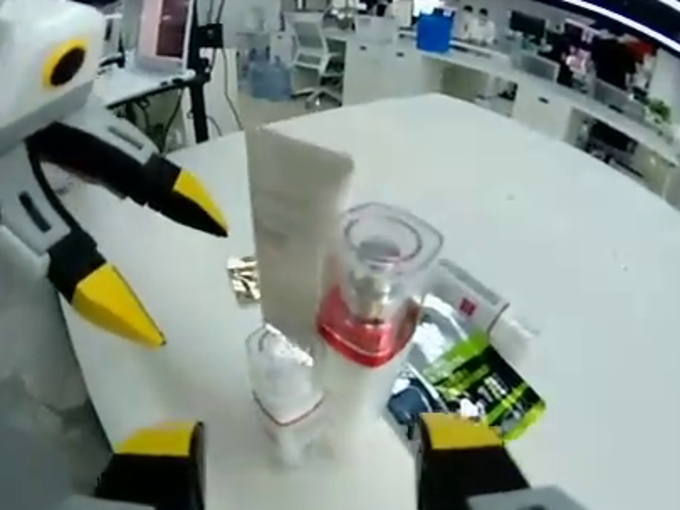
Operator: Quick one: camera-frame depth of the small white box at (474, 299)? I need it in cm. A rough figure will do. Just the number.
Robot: 30
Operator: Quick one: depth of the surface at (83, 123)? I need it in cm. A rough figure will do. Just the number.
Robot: 14
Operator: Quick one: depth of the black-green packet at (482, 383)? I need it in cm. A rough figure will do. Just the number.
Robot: 25
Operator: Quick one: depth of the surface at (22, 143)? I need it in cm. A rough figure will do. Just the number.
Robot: 11
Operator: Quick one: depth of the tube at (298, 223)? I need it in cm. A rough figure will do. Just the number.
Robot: 14
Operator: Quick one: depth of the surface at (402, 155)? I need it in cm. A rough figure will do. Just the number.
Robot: 60
